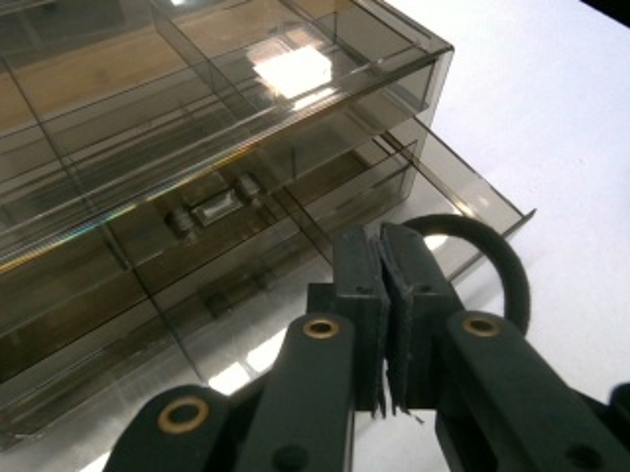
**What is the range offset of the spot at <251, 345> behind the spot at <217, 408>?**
about 149 mm

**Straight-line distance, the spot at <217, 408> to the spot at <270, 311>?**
about 159 mm

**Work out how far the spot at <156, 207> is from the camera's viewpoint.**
about 136 mm

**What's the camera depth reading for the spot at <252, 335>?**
about 212 mm

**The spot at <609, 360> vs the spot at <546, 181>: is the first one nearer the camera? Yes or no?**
yes

